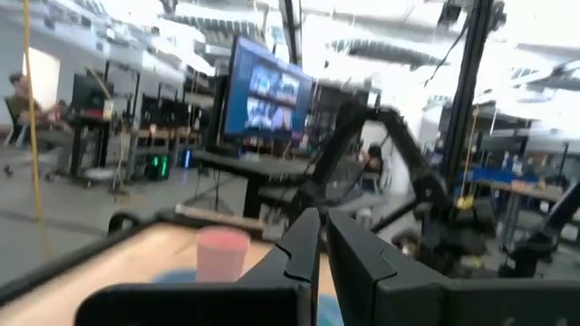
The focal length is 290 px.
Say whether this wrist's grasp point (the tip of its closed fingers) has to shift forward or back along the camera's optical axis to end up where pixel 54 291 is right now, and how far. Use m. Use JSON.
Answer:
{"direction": "forward", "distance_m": 0.337}

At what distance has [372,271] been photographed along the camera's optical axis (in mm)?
62

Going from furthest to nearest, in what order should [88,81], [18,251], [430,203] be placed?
[88,81], [18,251], [430,203]

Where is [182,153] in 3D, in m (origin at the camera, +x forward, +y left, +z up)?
(5.169, 1.938, 0.227)

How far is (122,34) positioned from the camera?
4.722 meters

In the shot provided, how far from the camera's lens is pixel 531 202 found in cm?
442.5

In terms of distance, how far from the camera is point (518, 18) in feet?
11.745

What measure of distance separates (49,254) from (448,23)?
491.1 cm

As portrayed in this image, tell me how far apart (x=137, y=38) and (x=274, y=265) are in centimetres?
581.5

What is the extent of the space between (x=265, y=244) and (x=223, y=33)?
453.3cm

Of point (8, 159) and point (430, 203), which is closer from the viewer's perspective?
point (430, 203)

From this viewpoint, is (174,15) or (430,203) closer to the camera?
(430,203)

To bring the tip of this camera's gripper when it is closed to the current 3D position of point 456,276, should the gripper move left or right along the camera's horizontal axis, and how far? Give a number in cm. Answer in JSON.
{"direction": "right", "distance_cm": 29.3}

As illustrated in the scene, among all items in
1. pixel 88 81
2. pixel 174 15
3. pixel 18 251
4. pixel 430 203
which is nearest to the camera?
pixel 430 203

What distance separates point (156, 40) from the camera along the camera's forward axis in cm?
492.3

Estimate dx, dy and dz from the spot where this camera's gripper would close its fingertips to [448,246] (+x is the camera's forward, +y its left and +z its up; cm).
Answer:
(43.3, -27.9, -13.1)

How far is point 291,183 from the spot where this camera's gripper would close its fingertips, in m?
1.155

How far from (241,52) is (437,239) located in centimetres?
102.9

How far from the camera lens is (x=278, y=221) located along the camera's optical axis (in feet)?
2.983

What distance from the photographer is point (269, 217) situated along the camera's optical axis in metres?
0.937

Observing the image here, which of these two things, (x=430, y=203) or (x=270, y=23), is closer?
(x=430, y=203)

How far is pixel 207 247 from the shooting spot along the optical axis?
0.444 m

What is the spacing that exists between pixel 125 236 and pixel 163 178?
4567 mm

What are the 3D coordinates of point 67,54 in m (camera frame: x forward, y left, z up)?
(4.400, 3.413, 1.694)

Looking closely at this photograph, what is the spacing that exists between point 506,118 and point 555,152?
871mm

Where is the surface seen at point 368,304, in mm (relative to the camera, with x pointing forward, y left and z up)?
(64, -17, -30)

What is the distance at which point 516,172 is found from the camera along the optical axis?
4.807 m
